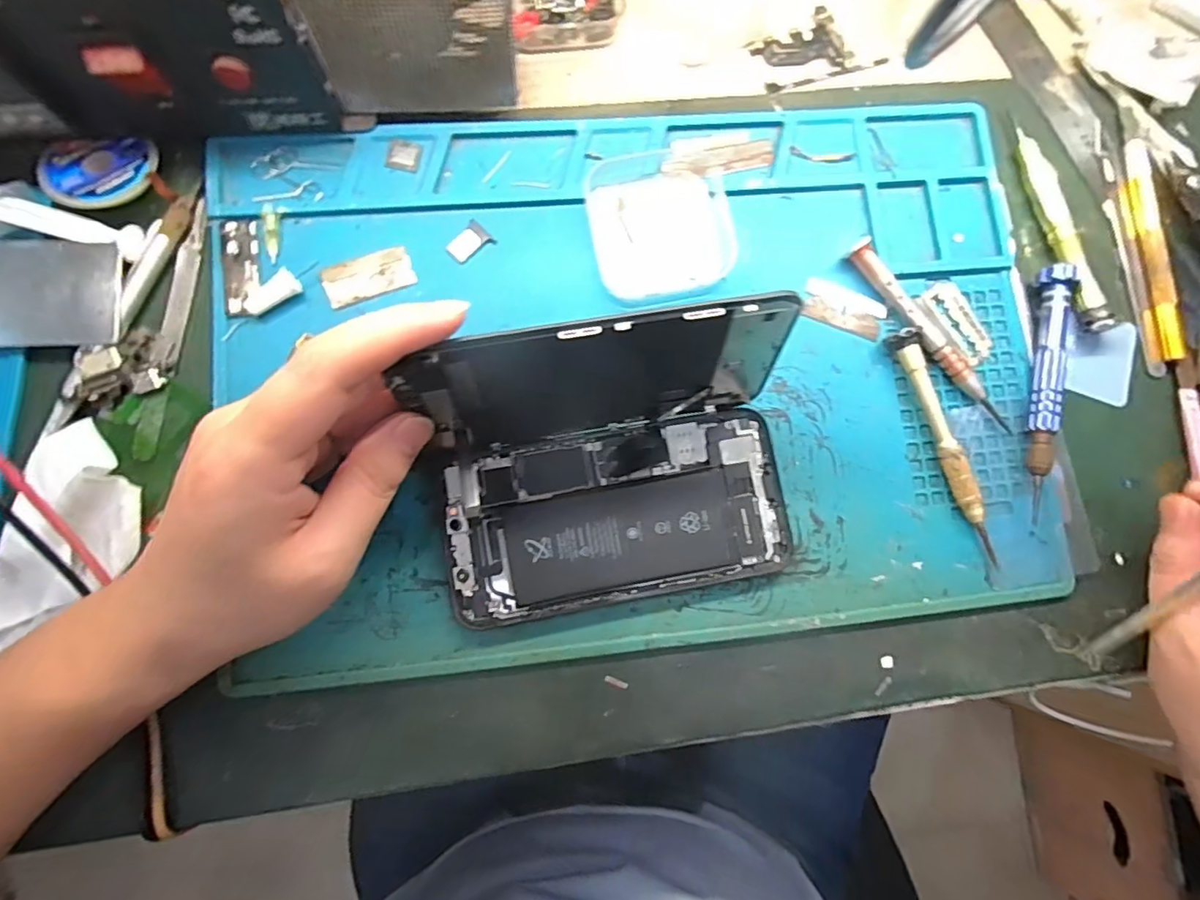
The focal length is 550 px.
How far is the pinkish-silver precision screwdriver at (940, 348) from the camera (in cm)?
26.0
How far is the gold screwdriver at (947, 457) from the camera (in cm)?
25.3
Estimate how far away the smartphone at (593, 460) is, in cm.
21.1
